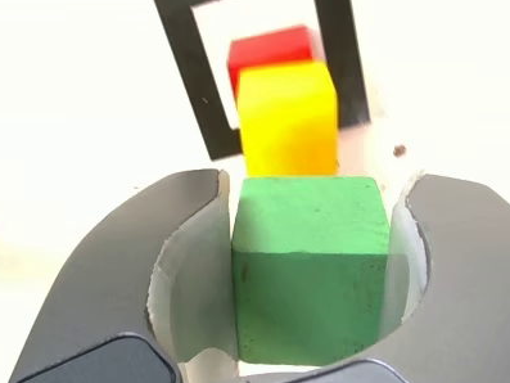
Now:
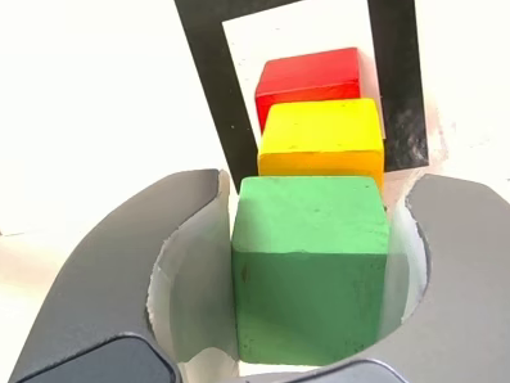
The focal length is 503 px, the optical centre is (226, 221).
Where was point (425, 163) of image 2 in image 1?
[368, 122]
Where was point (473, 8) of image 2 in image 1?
out of view
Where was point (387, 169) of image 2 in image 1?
[339, 131]
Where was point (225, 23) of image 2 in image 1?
[195, 10]
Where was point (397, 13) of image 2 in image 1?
out of view
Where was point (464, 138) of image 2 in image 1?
[396, 97]
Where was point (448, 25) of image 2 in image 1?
[376, 3]
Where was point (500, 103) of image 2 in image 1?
[422, 66]
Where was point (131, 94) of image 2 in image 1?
[114, 76]
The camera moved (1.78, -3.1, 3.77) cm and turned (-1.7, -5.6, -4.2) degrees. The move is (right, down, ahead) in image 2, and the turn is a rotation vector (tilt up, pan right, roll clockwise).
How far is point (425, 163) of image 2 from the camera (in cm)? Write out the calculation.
In image 1: (368, 122)
Lens distortion: small
With the camera's turn undone = (368, 122) rotated by (1.7, 5.6, 4.2) degrees = (432, 116)
Parallax in y = 116 − 163 = -47 px
Pixels from centre = 116 − 221 = -105 px
Depth = (focal length × move down − pixels from centre × move ahead) / parallax = (503 × (-3.1) − (-105) × 3.77) / (-47) = (-1559.3 − (-395.85)) / (-47) = -1163.45 / (-47) = 24.8 cm
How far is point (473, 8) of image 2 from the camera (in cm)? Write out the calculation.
In image 1: out of view, so can't triangulate
Depth by eye ≈ 19.8 cm
